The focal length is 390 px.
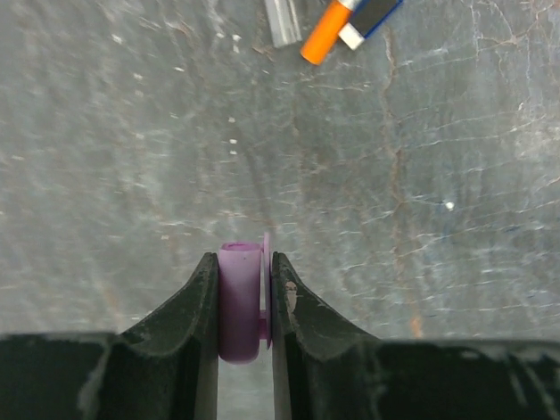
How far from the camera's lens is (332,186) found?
0.775ft

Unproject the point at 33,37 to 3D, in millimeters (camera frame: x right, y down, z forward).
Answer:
(-175, -123, 260)

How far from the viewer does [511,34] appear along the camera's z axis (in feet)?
0.591

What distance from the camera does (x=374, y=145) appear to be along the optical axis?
0.219 meters

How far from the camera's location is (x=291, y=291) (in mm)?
102

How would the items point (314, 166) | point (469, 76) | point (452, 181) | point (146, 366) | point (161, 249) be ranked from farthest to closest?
point (161, 249), point (314, 166), point (452, 181), point (469, 76), point (146, 366)

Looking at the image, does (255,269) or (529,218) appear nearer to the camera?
(255,269)

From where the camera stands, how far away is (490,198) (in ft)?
0.693

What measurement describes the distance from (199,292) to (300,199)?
15.3cm

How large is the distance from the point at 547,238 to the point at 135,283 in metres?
0.294

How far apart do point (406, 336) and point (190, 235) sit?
16.7cm

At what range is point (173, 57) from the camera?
0.234m

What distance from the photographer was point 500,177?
205 mm

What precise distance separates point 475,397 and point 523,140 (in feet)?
0.654

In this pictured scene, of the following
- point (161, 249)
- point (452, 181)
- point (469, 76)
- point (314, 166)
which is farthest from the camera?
point (161, 249)

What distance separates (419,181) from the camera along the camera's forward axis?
21.9cm

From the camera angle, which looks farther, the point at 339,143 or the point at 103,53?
the point at 103,53

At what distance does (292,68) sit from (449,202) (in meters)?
0.115

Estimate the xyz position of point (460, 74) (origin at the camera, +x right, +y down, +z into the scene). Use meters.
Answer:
(0.087, -0.066, 0.193)

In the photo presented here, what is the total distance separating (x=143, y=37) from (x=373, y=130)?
0.152 m

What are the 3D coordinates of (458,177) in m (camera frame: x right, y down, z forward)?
(0.094, -0.017, 0.212)

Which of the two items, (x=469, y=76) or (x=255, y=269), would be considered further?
(x=469, y=76)

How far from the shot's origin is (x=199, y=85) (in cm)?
23.6
